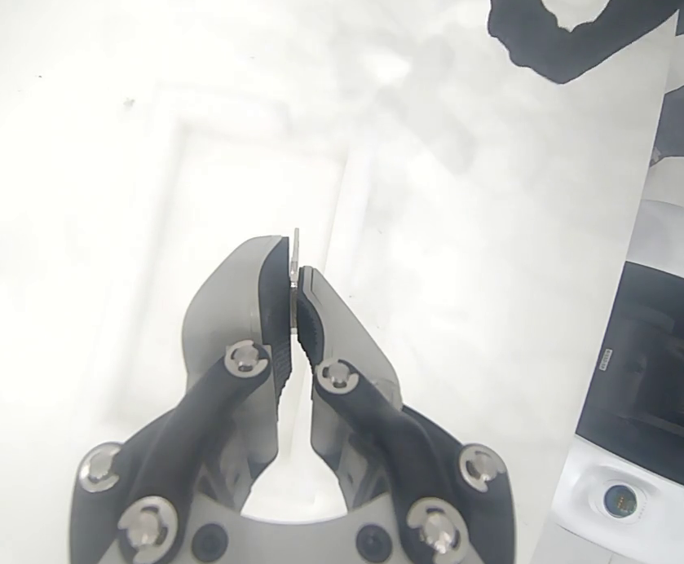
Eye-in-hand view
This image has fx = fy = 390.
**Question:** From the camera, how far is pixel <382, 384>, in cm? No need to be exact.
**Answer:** From where the picture was taken, pixel <382, 384> is about 10 centimeters away.

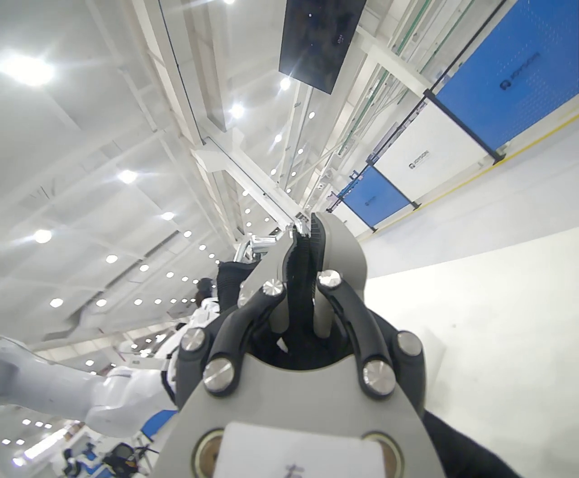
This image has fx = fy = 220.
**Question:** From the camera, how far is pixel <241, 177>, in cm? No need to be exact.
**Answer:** From where the picture was taken, pixel <241, 177> is about 408 centimeters away.

